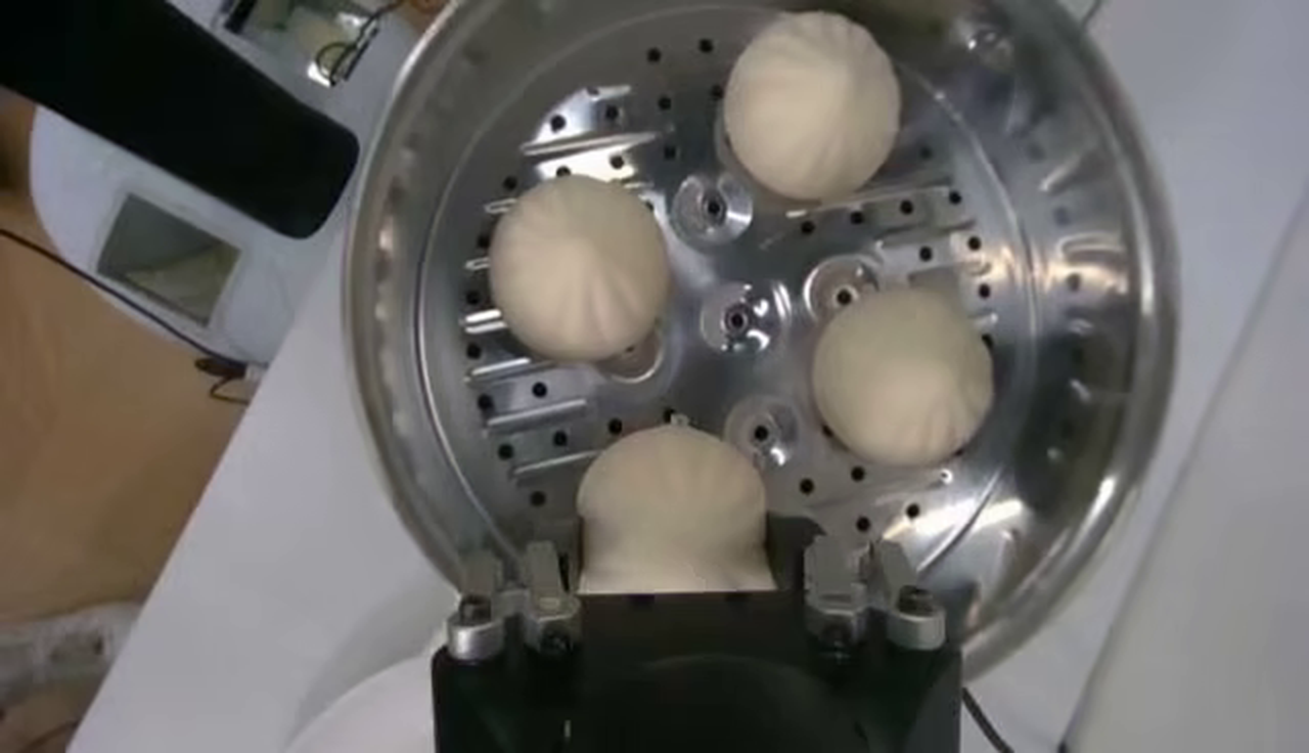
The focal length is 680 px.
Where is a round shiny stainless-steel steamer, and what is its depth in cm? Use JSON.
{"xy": [1011, 215], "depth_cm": 28.2}
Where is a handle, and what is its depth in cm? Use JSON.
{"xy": [115, 62], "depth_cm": 68.1}
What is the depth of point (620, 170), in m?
0.284
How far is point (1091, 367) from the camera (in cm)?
25.8
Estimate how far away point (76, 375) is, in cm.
116.8
